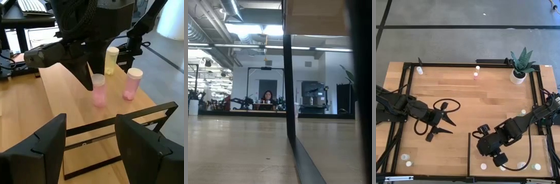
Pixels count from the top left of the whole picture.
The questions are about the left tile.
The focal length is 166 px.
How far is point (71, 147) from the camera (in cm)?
25.5
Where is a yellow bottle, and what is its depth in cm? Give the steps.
Position in the image: (111, 61)
Opposite edges: (107, 74), (113, 47)
Apparent size = sqrt((113 - 107)^2 + (74 - 47)^2) = 28 px
Physical size ≈ 6.5 cm
Distance from the camera = focal length * physical size / apparent size = 166 * 6.5 / 28 = 38.5 cm
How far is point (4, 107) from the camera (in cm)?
51.3
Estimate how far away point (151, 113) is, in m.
0.286
